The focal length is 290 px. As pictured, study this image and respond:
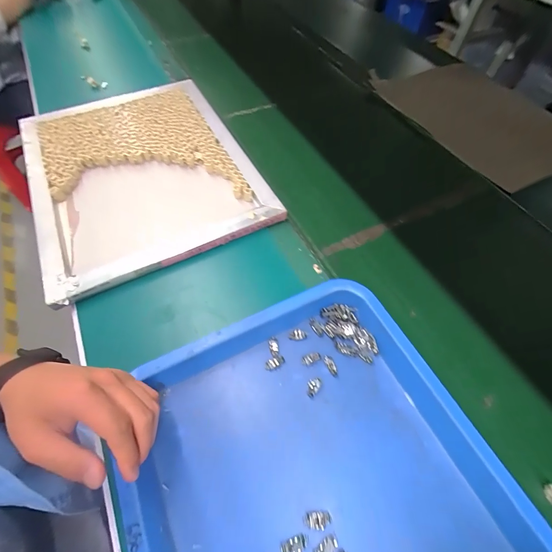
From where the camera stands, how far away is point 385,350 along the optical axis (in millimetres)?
368

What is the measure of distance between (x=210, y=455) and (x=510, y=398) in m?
0.365

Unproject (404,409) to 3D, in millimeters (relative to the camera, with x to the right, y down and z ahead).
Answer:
(151, 156, 336)

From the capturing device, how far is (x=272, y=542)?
27.4 cm

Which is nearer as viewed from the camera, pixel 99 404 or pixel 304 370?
pixel 99 404

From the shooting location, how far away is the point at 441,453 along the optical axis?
0.305m

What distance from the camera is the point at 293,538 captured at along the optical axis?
27.4 cm

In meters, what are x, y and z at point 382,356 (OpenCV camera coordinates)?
(0.137, 0.104, 0.368)

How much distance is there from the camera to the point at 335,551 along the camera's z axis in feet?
0.879

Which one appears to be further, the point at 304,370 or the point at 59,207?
the point at 59,207

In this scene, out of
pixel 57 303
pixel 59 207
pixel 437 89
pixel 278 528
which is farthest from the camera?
pixel 437 89

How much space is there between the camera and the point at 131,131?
1.910 ft

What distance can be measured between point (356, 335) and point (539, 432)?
229mm

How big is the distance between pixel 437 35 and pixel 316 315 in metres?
2.628

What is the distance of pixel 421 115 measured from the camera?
3.041 feet

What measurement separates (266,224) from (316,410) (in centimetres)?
28.6

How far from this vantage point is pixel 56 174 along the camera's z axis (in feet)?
1.672

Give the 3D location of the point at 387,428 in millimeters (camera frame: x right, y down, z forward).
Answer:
(126, 174, 326)

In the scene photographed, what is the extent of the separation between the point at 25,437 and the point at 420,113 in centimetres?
115.4

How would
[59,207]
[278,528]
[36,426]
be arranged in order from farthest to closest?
[59,207] > [278,528] > [36,426]

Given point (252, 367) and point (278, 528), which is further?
point (252, 367)

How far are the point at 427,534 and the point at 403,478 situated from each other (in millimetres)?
46

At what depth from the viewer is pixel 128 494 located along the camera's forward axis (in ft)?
0.878
